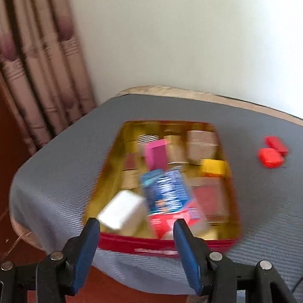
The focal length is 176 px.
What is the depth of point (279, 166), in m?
0.276
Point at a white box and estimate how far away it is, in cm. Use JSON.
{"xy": [120, 216], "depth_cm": 19.3}
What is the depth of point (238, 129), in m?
0.380
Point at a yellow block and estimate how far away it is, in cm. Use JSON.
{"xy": [214, 167], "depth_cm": 25.5}
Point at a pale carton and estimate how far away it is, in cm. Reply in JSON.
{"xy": [201, 145], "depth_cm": 28.2}
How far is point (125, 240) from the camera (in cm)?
17.2
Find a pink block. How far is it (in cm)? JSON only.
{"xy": [156, 154], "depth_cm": 26.8}
